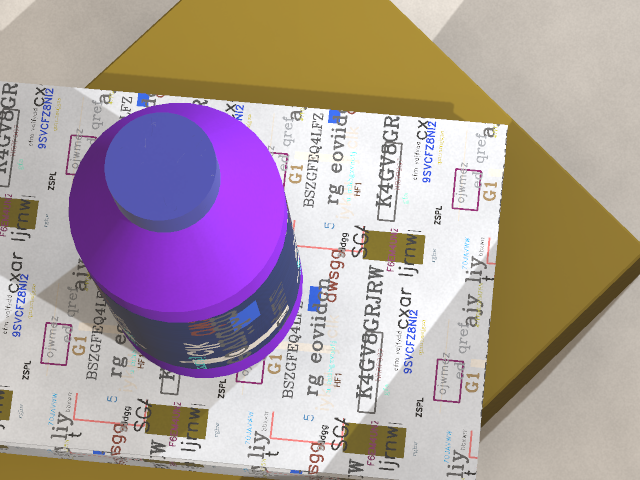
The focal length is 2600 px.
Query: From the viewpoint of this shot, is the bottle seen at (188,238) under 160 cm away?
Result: yes
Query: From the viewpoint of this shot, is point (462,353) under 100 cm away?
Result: yes
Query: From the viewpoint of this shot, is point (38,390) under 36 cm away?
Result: no
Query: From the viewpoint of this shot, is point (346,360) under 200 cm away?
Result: yes
